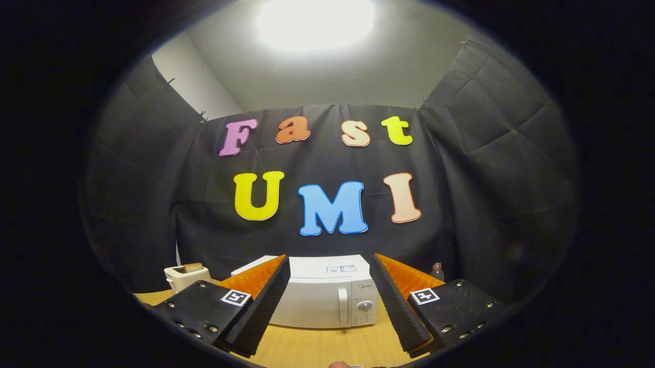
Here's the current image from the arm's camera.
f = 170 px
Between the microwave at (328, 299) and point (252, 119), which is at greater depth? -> point (252, 119)
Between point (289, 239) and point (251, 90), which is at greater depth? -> point (251, 90)
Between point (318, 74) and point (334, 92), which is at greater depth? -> point (334, 92)
